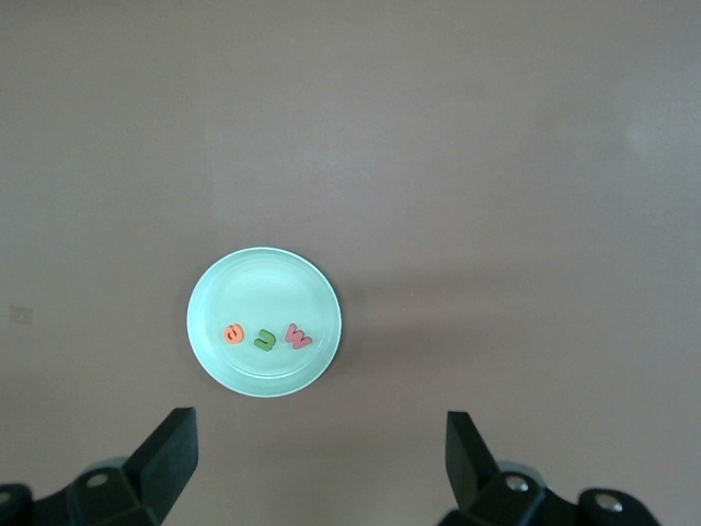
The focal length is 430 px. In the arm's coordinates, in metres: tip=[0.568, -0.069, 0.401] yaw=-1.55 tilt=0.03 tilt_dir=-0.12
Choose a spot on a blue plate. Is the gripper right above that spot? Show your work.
Blue plate: at (264, 311)
Where the gripper would land: (341, 282)
Error right in the image: about -0.103 m
Error up in the image: about -0.038 m
Image right, in the arm's axes = (cos(yaw), sin(yaw)) = (cos(-1.55), sin(-1.55)) = (0.021, -1.000)
Image up, in the arm's axes = (-sin(yaw), cos(yaw)) = (1.000, 0.021)
Move = error right * image right + error up * image up = -0.103 * (0.021, -1.000) + (-0.038) * (1.000, 0.021) = (-0.040, 0.102) m
Target = tip + move = (0.568, -0.069) + (-0.040, 0.102) = (0.528, 0.033) m
Distance to move = sqrt((-0.040)^2 + 0.102^2) = 0.110 m
Lined up (within 0.02 m)? 0.110 >= 0.02, so no
